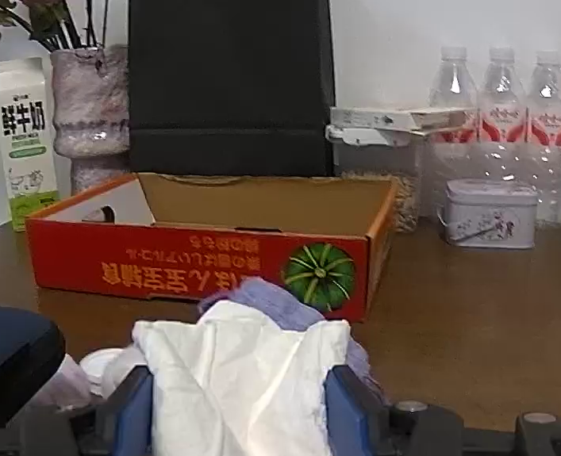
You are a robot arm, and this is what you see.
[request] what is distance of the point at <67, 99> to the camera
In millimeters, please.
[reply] I'd say 721 mm.
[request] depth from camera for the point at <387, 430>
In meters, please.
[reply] Somewhere near 0.100 m.
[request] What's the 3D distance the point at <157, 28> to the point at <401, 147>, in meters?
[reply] Approximately 0.328 m.
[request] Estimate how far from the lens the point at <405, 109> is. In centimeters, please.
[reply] Approximately 64.2 cm.
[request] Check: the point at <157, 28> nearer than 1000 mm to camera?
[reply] yep
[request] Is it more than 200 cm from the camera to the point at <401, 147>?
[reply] nope
